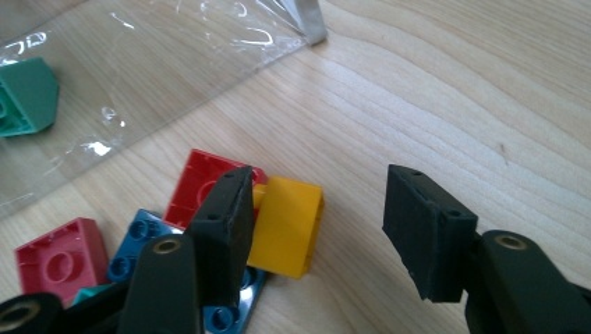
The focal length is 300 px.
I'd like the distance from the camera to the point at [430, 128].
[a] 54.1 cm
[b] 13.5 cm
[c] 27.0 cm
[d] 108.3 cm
[b]
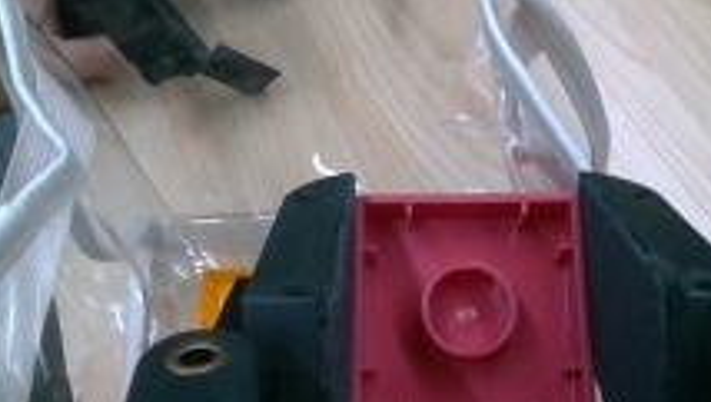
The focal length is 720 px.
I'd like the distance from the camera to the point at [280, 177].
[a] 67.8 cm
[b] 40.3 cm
[b]
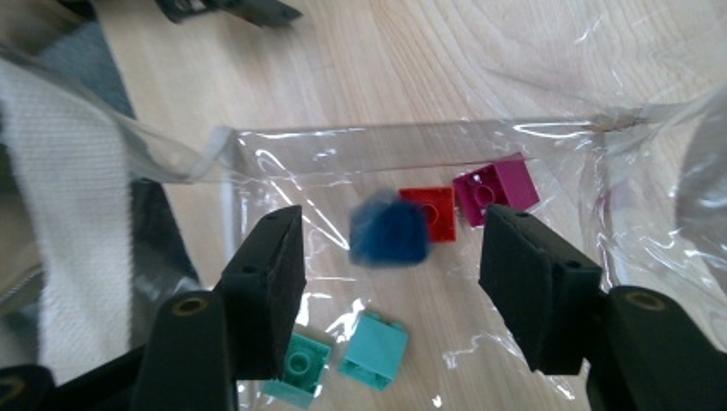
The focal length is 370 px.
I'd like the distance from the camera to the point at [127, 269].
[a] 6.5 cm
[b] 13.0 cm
[b]
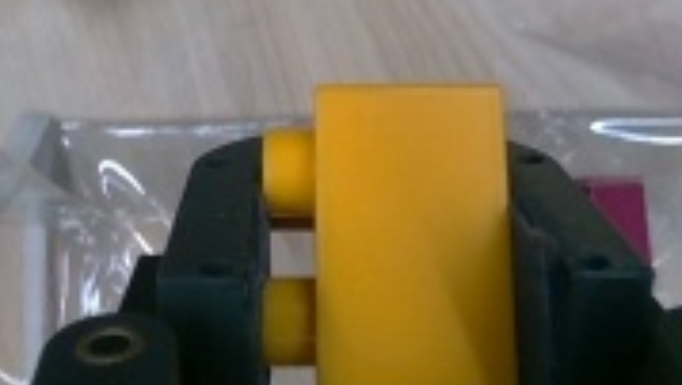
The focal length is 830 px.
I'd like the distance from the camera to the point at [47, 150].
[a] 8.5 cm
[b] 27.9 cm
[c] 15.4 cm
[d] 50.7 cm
[b]
